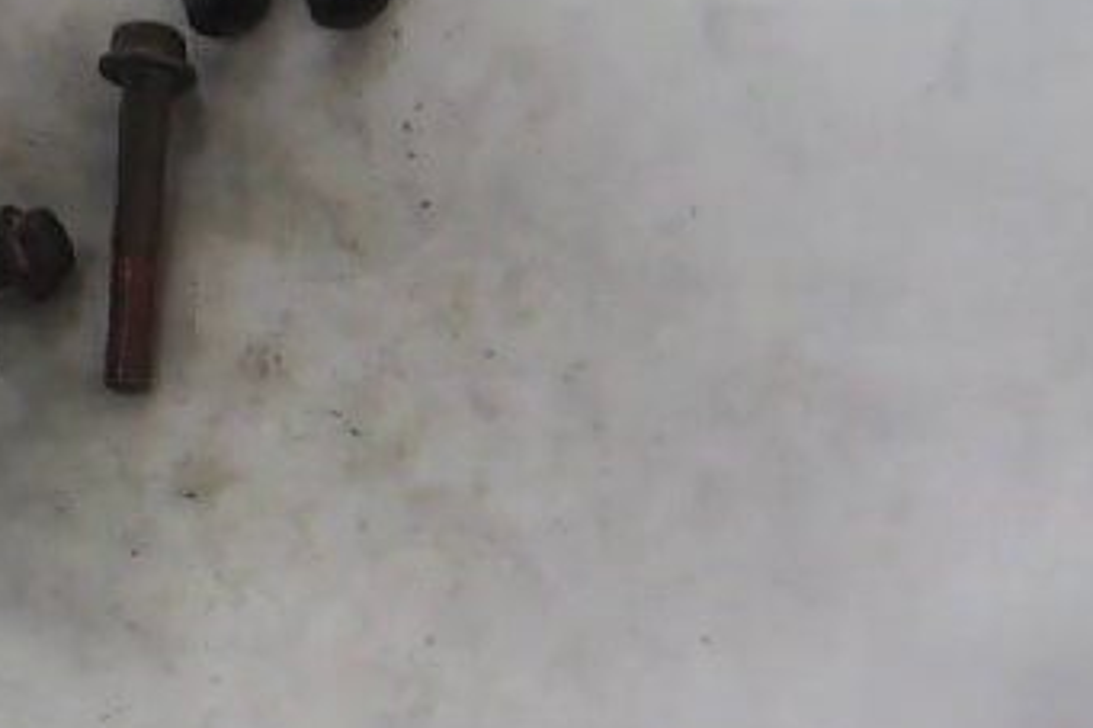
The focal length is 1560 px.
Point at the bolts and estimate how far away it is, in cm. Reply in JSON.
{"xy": [139, 203], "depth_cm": 32.2}
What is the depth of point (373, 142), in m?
0.323
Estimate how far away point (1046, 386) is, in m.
0.288
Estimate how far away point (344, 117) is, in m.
0.325
